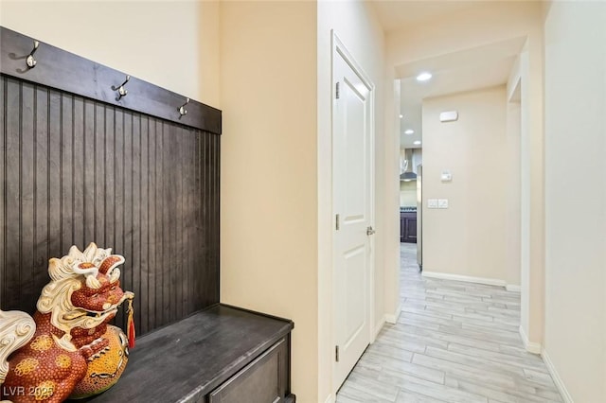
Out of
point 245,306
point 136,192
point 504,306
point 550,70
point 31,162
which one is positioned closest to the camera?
point 31,162

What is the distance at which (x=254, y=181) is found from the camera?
5.45ft

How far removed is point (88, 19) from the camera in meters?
1.15

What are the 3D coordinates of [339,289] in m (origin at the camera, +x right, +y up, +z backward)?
(0.22, -0.54, -1.73)

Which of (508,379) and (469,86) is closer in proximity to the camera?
(508,379)

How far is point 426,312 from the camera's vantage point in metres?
2.98

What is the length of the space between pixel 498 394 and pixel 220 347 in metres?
1.70

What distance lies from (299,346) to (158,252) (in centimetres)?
87

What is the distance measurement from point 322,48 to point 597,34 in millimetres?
1306

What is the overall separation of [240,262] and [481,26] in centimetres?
269

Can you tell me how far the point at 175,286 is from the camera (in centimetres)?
150

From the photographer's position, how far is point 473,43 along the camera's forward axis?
241 centimetres

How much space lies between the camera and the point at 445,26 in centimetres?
251

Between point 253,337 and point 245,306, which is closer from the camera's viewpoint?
point 253,337

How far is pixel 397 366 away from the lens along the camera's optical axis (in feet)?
6.57

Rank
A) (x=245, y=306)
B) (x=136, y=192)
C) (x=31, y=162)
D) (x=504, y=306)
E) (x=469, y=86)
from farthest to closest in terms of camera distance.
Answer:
1. (x=469, y=86)
2. (x=504, y=306)
3. (x=245, y=306)
4. (x=136, y=192)
5. (x=31, y=162)

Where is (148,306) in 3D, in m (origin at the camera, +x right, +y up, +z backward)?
(-0.74, -0.50, -1.36)

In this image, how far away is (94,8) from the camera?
1165 mm

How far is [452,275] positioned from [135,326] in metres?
4.22

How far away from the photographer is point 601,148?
1.31 m

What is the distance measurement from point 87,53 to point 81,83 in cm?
15

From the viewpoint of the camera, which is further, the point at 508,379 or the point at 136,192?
the point at 508,379

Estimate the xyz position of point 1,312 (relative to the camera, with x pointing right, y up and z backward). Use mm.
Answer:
(-809, -298, -768)
